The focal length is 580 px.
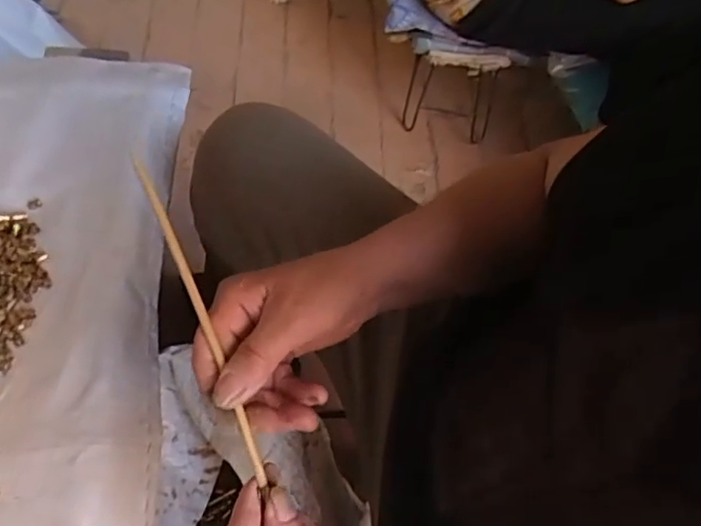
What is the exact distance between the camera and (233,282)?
34.1cm

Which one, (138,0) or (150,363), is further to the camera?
(138,0)

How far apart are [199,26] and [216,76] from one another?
124mm

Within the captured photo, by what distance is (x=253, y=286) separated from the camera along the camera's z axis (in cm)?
33.6

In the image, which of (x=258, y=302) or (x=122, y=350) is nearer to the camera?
(x=258, y=302)

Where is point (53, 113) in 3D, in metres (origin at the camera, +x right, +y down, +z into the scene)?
(-0.318, -0.160, 0.616)

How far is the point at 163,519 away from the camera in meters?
0.568

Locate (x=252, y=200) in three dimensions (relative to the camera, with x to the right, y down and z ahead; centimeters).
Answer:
(-10.2, -6.5, 60.2)

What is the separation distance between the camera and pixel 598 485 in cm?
27.9

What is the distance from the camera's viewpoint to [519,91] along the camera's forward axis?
140.2 centimetres

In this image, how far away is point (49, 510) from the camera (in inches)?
17.51

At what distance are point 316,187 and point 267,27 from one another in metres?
1.019

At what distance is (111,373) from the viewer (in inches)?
19.68

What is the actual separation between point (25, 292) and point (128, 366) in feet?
0.385

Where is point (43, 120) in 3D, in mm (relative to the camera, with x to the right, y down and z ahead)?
(-325, -152, 610)

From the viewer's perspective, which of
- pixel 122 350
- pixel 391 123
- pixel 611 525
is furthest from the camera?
pixel 391 123

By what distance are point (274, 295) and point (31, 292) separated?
319 millimetres

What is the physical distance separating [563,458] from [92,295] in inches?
16.75

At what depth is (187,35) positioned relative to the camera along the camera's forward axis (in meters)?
1.452

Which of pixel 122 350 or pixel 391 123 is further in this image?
pixel 391 123

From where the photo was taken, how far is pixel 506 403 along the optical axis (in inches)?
13.15

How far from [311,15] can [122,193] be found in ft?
3.764

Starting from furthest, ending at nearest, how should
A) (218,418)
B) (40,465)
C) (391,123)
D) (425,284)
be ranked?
(391,123)
(40,465)
(425,284)
(218,418)
